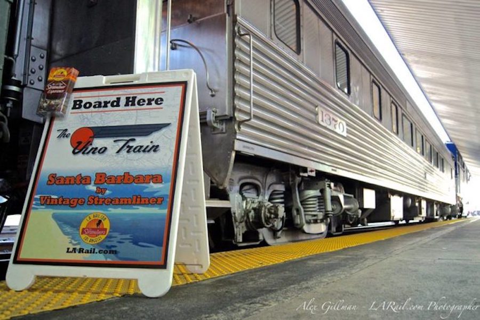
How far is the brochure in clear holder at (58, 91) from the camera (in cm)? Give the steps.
Opposite edges: (65, 66), (49, 115)
Physical size ≈ 27.3 cm
Size in the image = sqrt((65 - 49)^2 + (115 - 66)^2) = 52 px
Focal length ≈ 390 px
Depth = focal length * physical size / size in the image = 390 * 27.3 / 52 = 204.8 cm
